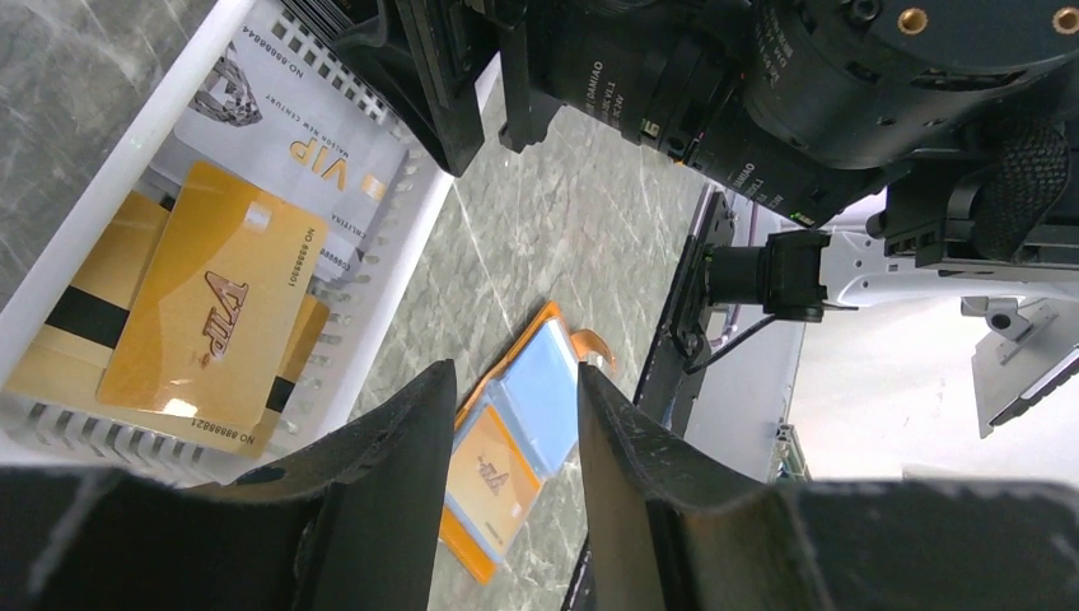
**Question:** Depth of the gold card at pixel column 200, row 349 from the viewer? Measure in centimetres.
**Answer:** 19.3cm

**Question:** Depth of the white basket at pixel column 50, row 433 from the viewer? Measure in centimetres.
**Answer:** 17.5cm

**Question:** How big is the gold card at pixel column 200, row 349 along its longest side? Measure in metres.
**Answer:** 0.085m

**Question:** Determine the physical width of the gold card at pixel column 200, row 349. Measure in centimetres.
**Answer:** 5.3cm

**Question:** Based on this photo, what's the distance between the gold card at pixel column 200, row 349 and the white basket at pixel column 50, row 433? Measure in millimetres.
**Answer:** 49mm

